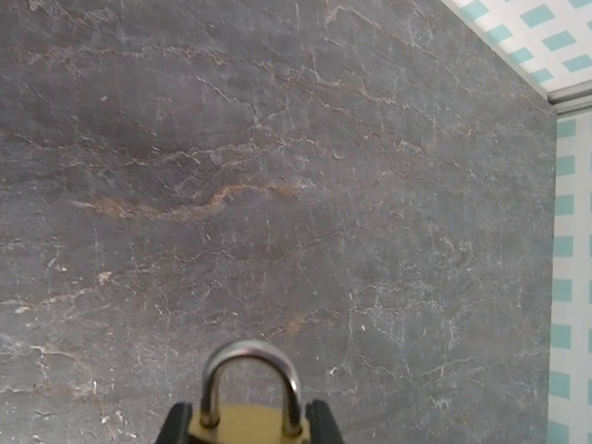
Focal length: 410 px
From where the picture was taken, the surface at (52,77) is about twenty-two centimetres away.
The surface at (457,259) lies at roughly forty-eight centimetres from the camera.
In camera coordinates, the surface at (503,86) has a depth of fifty-seven centimetres.
Looking through the camera, the surface at (130,1) is about twenty-six centimetres away.
